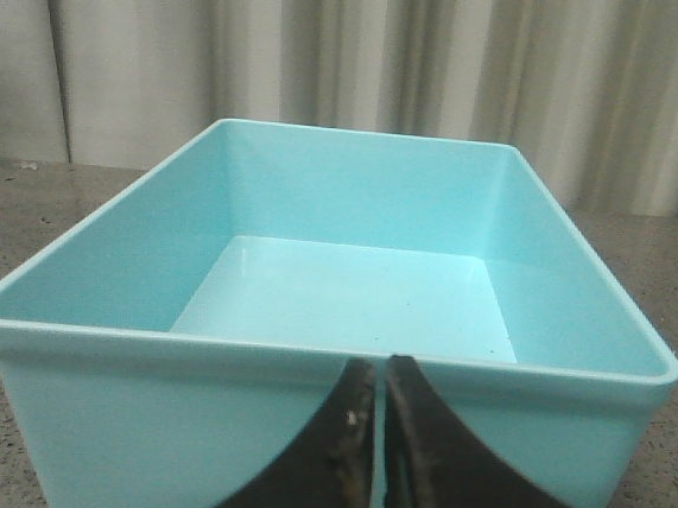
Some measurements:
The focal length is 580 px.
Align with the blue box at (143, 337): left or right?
left
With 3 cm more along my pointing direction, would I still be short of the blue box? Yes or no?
yes
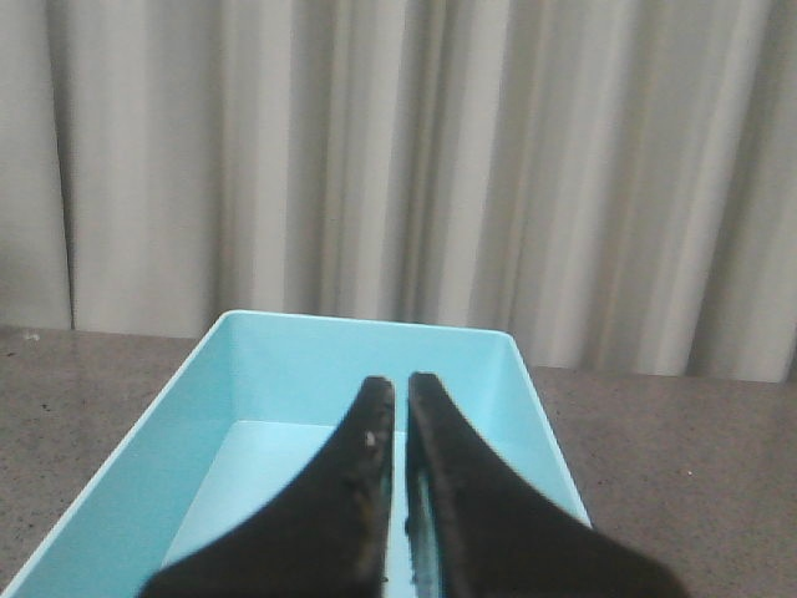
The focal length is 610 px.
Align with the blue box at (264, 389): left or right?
left
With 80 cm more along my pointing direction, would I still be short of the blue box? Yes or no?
no
